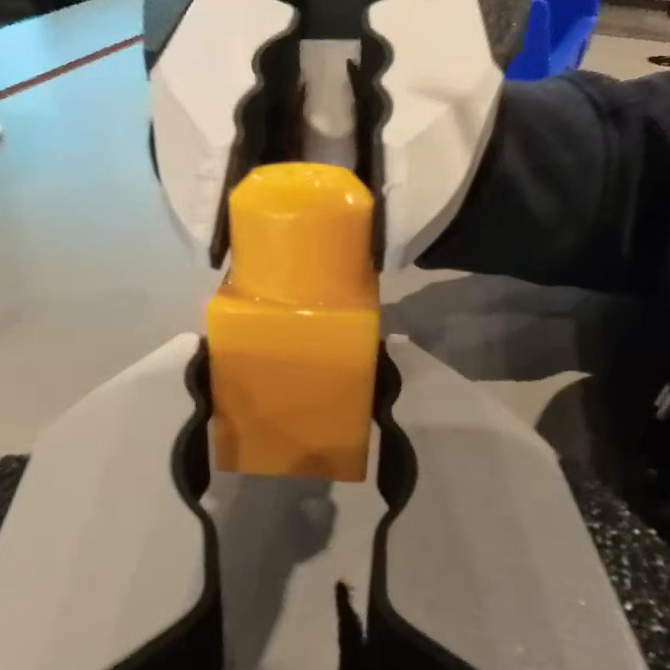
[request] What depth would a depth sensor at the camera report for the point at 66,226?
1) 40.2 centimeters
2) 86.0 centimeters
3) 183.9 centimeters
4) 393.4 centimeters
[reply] 1) 40.2 centimeters
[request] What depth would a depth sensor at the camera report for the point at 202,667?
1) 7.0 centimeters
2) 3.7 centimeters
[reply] 1) 7.0 centimeters
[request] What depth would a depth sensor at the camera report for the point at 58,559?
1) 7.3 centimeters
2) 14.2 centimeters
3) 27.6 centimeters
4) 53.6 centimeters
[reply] 1) 7.3 centimeters
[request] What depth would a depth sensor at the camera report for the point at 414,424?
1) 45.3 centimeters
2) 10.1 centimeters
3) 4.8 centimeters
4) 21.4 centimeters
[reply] 2) 10.1 centimeters
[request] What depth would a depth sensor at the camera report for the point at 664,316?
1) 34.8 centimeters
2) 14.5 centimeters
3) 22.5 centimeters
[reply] 1) 34.8 centimeters
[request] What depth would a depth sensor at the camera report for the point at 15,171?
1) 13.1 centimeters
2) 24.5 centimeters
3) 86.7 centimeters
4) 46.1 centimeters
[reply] 4) 46.1 centimeters
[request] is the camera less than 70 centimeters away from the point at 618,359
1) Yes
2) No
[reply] 1) Yes
